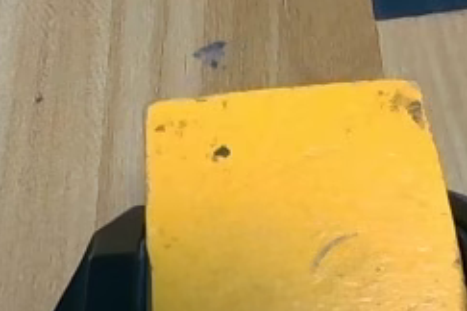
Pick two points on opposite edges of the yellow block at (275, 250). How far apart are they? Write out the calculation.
Real size ≈ 3.9 cm
Opposite edges: (148, 260), (456, 236)
Size in the image = √((456 - 148)² + (260 - 236)²) = 309 px
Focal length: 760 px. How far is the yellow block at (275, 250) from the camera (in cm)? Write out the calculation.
Depth = focal length × real size / size in the image = 760 × 3.9 / 309 = 9.6 cm
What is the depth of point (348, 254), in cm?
9.6
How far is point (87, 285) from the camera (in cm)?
9.7
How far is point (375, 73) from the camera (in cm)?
15.4
